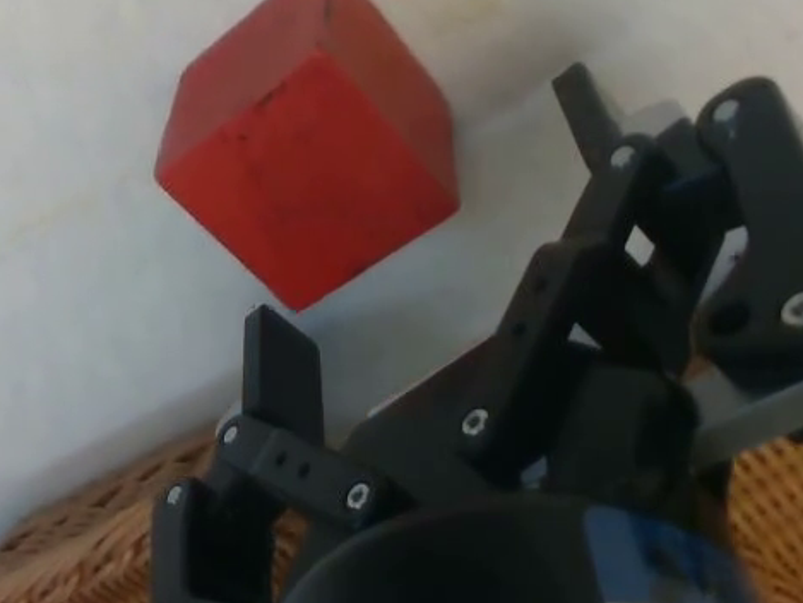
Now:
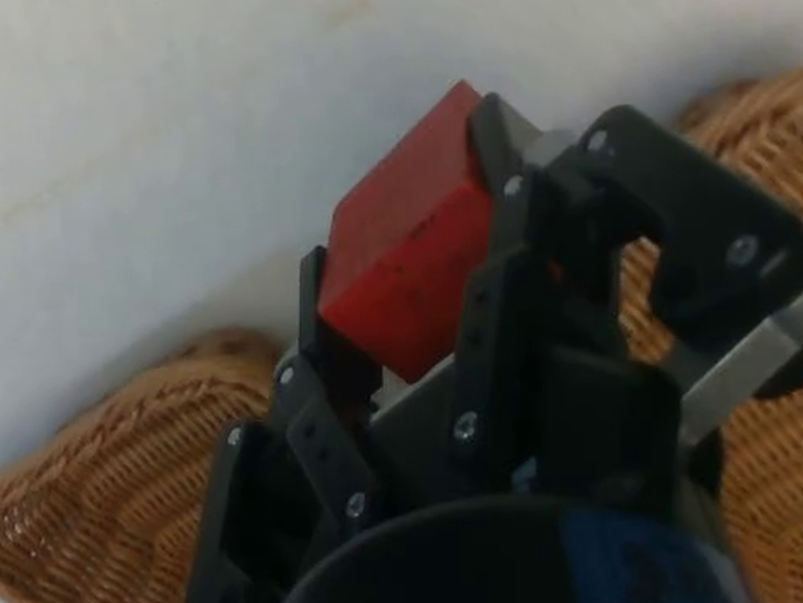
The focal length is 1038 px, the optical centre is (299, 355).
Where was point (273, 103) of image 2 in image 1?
hidden
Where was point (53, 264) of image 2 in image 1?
[15, 333]
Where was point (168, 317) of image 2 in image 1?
[166, 403]
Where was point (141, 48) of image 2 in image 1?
[158, 56]
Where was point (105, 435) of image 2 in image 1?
[84, 577]
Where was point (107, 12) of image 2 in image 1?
[112, 3]
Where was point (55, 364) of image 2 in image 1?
[11, 452]
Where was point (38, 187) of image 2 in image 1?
out of view
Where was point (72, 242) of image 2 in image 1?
[43, 306]
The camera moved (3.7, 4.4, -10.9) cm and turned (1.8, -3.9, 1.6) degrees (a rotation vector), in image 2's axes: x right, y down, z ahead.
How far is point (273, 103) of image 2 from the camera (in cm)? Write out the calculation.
Match in image 1: hidden, so can't triangulate
Depth ≈ 38.3 cm
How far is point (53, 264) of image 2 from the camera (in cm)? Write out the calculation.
Match in image 1: (15, 333)
Lens distortion: small
Corrected for the turn = (15, 333) rotated by (-1.8, 3.9, -1.6) degrees = (90, 373)
Parallax in y = 373 - 264 = 109 px
Pixels from centre = 373 - 355 = 18 px
Depth = (focal length · move down - pixels from centre · move ahead) / parallax = (1038 · 4.4 - 18 · (-10.9)) / 109 = (4567.2 - (-196.2)) / 109 = 4763.4 / 109 = 43.7 cm
